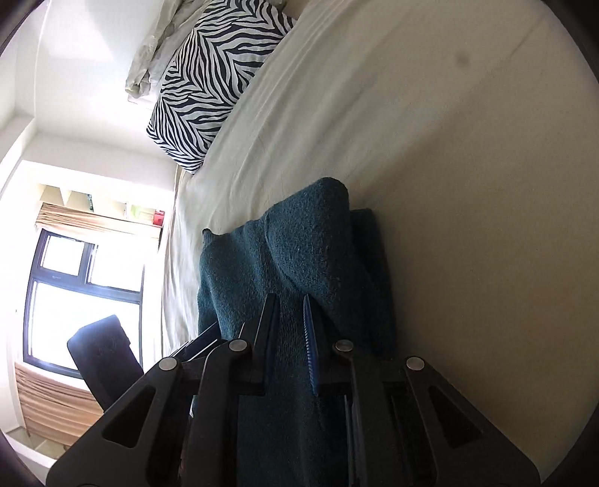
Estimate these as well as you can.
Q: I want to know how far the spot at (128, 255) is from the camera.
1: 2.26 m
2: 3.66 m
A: 1
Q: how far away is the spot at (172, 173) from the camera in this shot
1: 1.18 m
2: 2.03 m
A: 2
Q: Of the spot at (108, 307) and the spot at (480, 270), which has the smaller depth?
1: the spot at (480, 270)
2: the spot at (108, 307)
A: 1
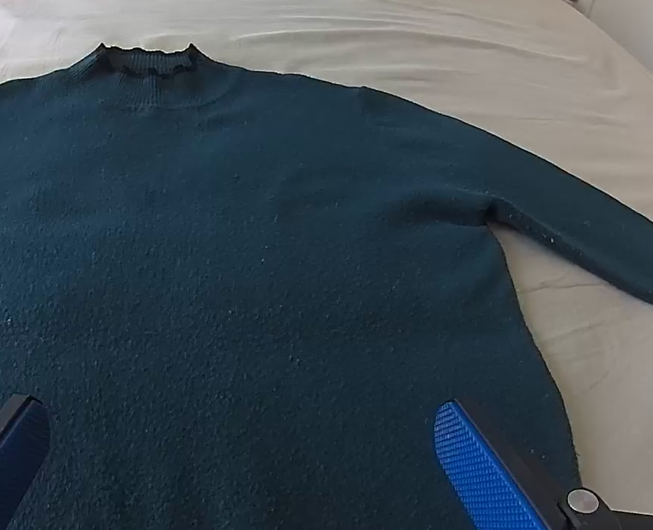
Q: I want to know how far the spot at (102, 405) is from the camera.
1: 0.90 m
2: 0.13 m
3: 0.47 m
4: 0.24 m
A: 4
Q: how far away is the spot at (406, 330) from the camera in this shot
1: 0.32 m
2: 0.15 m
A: 1
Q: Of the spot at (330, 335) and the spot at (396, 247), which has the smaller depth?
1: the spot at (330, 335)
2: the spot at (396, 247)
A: 1
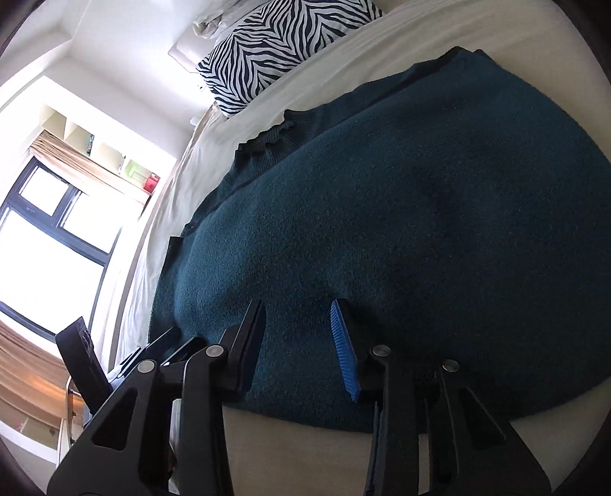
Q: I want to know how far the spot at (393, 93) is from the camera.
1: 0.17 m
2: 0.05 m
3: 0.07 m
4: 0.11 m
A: 1
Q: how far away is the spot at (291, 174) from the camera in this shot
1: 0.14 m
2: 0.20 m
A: 2
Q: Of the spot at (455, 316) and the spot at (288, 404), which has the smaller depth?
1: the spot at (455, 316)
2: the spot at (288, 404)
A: 1
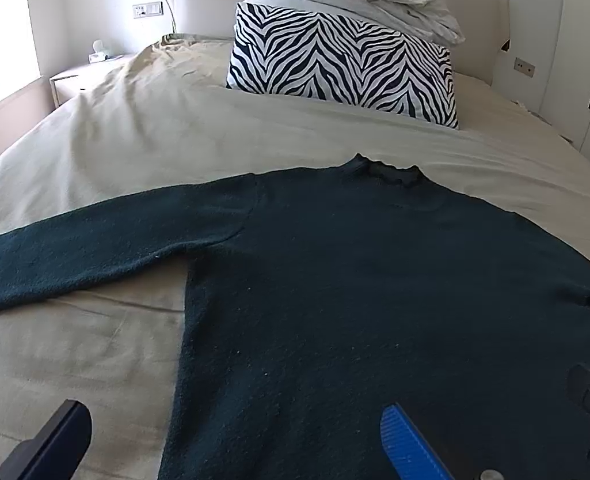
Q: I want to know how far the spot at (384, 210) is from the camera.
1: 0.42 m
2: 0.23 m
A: 1
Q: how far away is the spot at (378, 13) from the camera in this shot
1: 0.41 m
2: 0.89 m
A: 2
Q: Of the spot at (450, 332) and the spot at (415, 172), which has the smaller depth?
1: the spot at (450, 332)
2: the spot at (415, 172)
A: 1
